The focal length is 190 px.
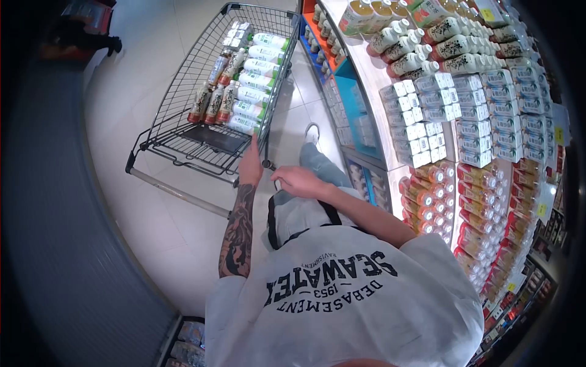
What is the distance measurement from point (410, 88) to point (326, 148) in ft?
3.398

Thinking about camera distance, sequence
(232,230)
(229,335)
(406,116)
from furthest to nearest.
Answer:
(406,116) → (232,230) → (229,335)

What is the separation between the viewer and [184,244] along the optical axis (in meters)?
1.666

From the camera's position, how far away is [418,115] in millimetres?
518

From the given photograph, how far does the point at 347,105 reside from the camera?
39.02 inches

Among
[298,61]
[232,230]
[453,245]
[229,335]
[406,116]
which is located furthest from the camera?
[298,61]

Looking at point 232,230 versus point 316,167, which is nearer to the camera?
point 232,230

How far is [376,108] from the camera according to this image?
63.4 cm

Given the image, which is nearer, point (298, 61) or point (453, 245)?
point (453, 245)

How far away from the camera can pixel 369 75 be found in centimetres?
59.9

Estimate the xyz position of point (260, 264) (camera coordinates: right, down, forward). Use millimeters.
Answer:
(-67, 169, 395)

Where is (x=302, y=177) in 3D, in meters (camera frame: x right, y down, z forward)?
(0.031, -0.031, 0.503)

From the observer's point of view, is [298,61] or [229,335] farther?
[298,61]

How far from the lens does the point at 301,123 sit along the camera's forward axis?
4.765ft

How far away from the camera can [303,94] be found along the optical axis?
1387 mm

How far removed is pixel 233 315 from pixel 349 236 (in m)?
0.278

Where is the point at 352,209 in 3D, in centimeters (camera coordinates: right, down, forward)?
(15.2, 5.0, 44.0)

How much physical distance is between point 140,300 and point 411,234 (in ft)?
11.514

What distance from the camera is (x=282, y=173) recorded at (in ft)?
1.760

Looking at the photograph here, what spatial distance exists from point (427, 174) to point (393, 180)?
0.537 ft

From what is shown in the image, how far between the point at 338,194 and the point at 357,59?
1.829ft

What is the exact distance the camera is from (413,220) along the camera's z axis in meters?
0.679

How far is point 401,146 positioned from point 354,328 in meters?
0.650
